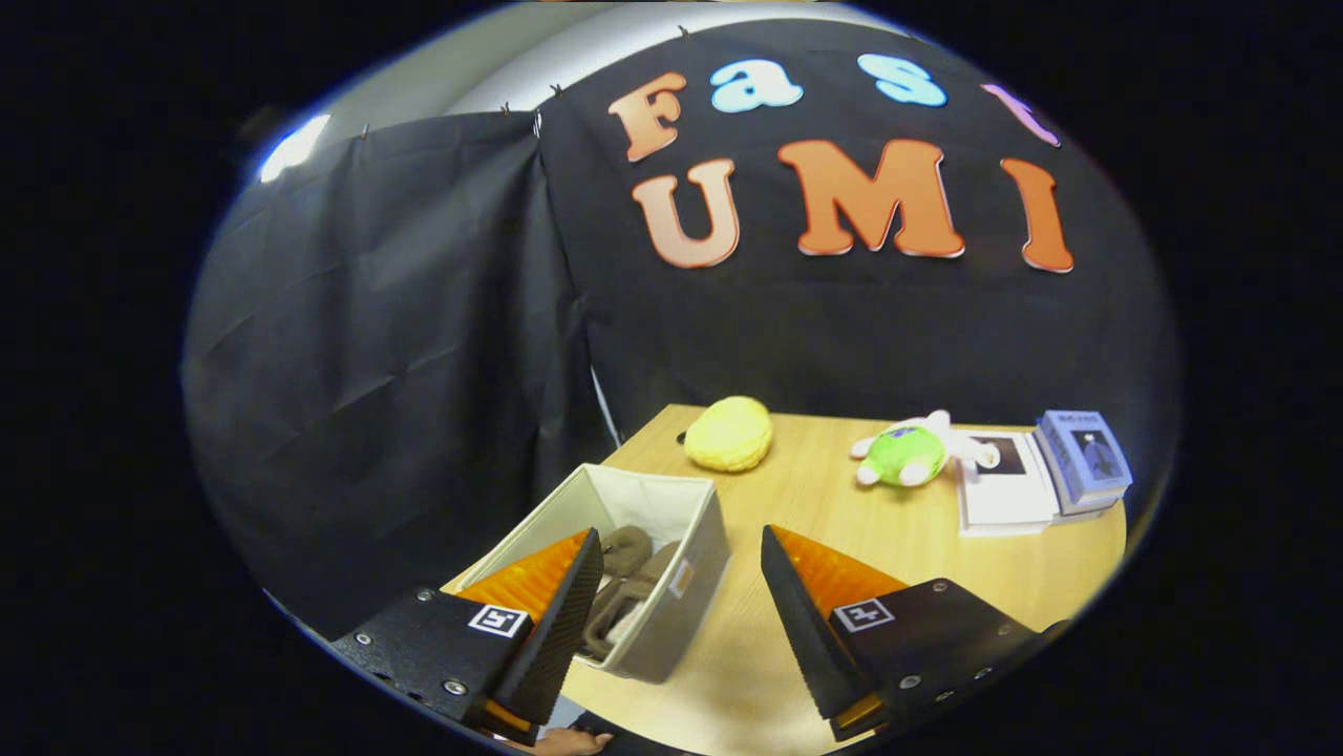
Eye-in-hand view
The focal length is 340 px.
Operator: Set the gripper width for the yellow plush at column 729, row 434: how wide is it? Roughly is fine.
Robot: 16 cm
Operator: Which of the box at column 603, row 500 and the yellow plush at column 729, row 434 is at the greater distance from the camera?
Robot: the yellow plush
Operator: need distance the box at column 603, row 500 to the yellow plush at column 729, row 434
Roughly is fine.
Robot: 25 cm
